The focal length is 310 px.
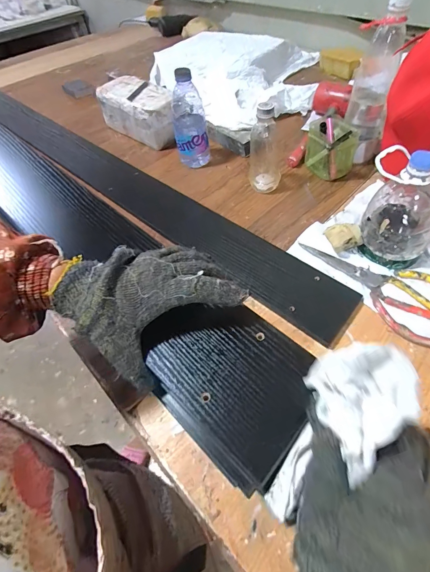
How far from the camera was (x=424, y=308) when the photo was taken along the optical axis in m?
0.439

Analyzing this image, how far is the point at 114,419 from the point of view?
4.138ft

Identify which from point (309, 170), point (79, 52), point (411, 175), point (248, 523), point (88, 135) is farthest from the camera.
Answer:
point (79, 52)

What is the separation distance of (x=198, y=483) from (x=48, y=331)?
50.60 inches

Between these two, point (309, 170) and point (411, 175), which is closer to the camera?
point (411, 175)

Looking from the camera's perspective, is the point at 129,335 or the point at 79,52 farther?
the point at 79,52

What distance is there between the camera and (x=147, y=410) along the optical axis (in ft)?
1.319

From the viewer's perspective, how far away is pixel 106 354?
27.1 cm

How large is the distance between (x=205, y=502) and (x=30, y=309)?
10.21 inches

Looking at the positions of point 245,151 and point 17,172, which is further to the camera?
point 17,172

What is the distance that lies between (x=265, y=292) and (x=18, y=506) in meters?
0.351

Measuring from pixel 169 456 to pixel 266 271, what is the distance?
275mm

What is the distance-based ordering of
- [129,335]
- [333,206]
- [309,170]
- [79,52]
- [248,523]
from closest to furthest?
[129,335], [248,523], [333,206], [309,170], [79,52]

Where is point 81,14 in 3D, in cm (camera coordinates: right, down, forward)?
(-90.2, -184.2, 191.8)

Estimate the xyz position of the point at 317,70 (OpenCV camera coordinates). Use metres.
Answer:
(0.362, -0.764, 0.996)

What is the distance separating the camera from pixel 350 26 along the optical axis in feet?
3.769

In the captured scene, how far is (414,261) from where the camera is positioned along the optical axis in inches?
19.44

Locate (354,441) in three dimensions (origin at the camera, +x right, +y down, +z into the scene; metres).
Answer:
(0.084, 0.091, 0.197)

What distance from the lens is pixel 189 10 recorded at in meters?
1.384

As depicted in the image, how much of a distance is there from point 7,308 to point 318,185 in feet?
1.899

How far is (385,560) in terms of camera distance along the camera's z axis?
0.174 m

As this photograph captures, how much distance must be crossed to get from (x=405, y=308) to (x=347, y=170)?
1.112 ft

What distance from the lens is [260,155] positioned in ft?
1.971
